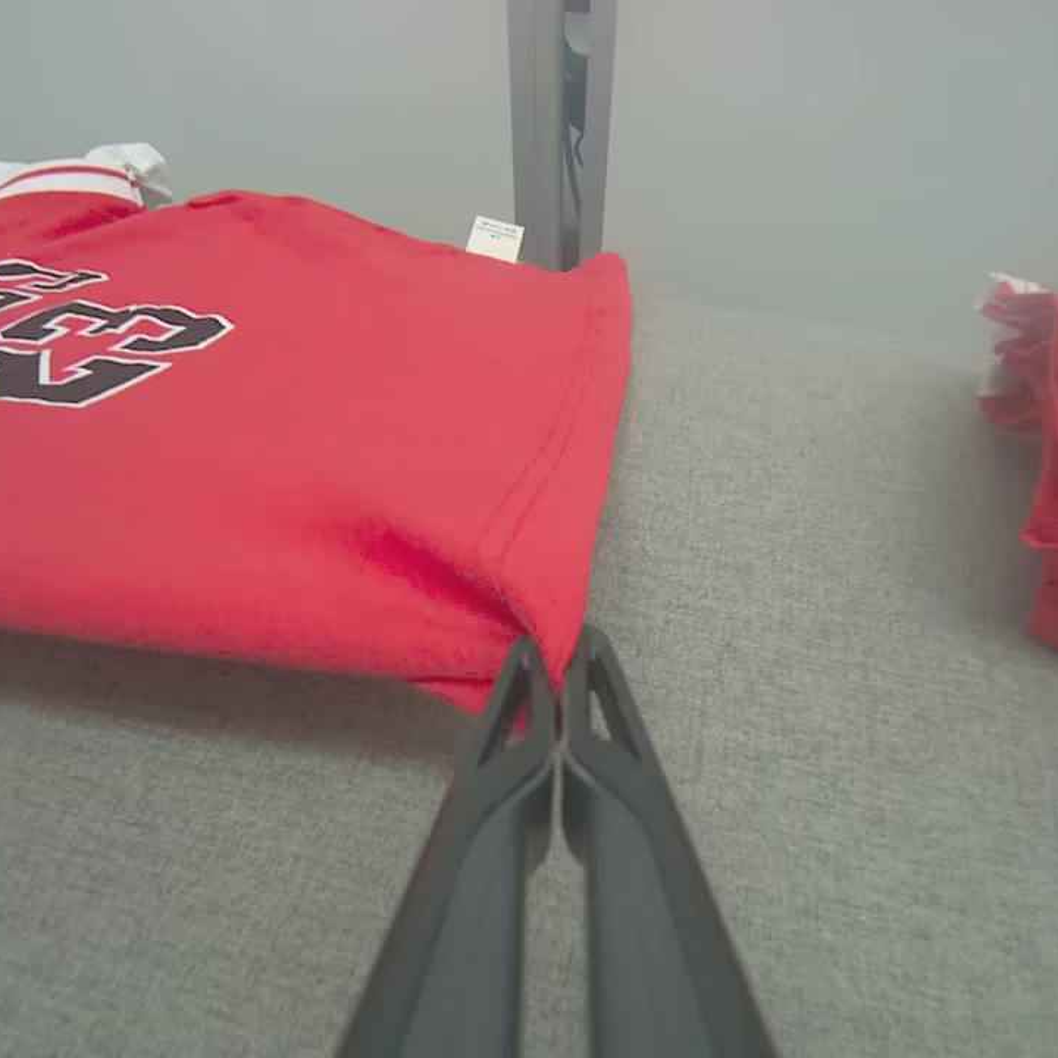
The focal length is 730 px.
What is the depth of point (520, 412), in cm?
20.5
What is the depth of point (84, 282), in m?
0.27
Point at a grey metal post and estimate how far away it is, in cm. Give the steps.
Position in the image: (547, 132)
Endpoints: (512, 135), (607, 135)
Apparent size = 607 - 512 = 95 px
Physical size ≈ 6.7 cm
Depth = focal length * physical size / apparent size = 730 * 6.7 / 95 = 51.5 cm
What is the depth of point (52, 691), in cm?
15.5
